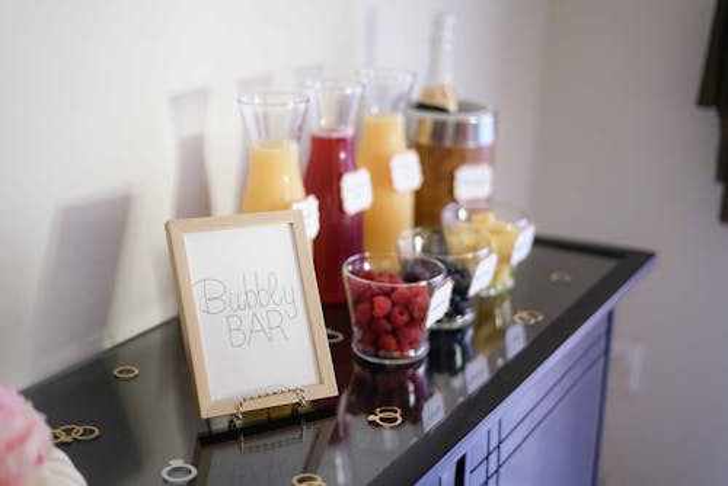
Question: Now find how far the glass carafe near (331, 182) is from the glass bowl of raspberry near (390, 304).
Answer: Approx. 0.19 m

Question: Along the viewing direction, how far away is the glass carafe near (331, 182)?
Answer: Approx. 1.62 m

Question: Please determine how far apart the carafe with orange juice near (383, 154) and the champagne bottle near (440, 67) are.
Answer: Approx. 0.17 m

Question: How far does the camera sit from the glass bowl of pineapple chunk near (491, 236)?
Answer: Approx. 1.72 m

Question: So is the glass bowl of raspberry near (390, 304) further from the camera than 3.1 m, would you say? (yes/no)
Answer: No

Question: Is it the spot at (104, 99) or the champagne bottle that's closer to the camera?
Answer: The spot at (104, 99)

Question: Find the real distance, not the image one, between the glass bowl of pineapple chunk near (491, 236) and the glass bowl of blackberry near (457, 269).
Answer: Approx. 0.12 m

